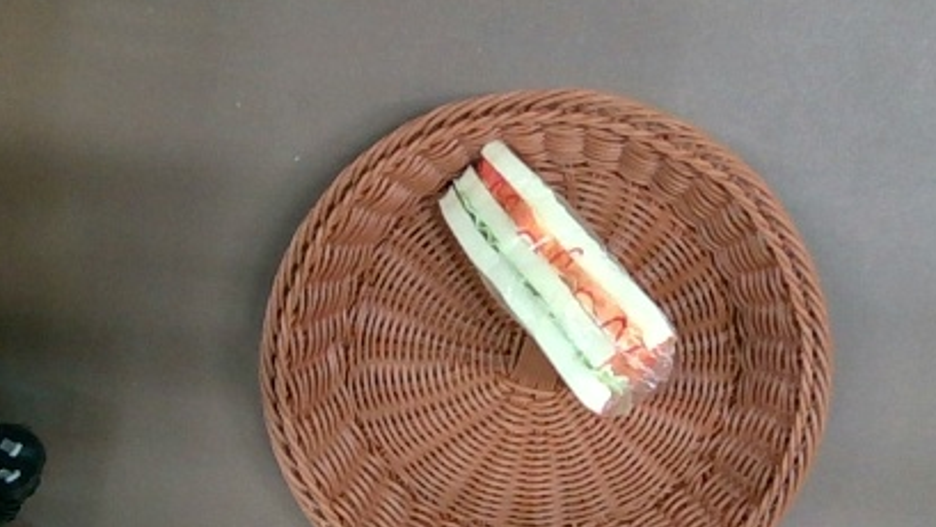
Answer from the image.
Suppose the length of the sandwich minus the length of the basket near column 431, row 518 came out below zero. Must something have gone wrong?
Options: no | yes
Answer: no
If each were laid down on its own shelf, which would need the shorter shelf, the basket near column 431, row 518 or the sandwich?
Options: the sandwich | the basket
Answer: the sandwich
